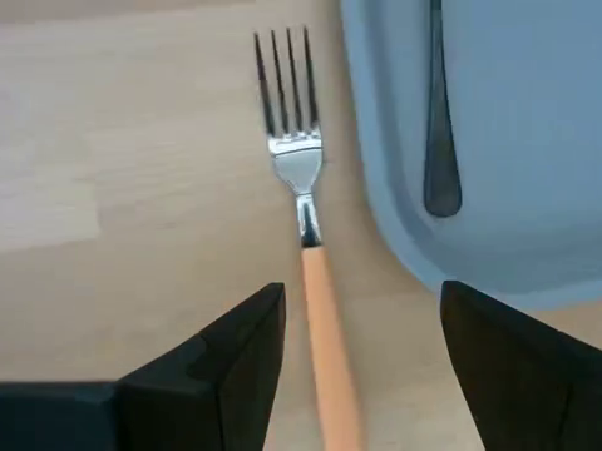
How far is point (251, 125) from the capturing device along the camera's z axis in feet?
0.53

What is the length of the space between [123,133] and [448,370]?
0.17m

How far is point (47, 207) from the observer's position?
163 mm

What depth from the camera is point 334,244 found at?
173 millimetres

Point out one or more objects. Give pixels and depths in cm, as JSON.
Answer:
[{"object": "dark spoon", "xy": [439, 113], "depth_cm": 16.5}, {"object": "orange-handled fork", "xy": [305, 188], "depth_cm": 16.7}]

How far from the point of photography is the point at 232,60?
159mm

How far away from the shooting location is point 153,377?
0.06 metres

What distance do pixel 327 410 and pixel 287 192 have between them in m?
0.10

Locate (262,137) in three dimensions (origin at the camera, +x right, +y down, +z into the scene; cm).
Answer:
(-1.5, -3.5, 16.4)

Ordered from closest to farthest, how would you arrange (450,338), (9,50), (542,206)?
(450,338) → (9,50) → (542,206)

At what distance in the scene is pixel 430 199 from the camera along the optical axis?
0.17 metres

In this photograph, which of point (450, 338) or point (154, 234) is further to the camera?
point (154, 234)

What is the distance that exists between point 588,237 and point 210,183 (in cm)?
16.9

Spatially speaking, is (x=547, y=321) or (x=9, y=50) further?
(x=547, y=321)

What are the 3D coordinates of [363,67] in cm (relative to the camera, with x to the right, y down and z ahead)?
(2.2, -5.7, 14.5)

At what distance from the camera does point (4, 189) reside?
16.1 cm

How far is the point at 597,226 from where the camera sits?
17.7 cm

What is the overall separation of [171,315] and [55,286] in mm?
47
